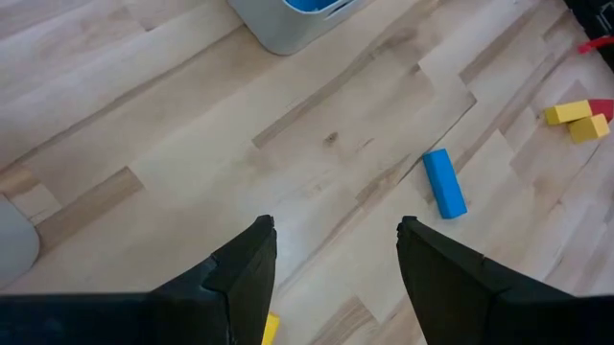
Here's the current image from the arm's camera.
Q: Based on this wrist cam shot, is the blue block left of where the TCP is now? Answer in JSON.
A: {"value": false}
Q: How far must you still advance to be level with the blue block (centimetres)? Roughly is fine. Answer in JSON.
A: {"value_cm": 23}
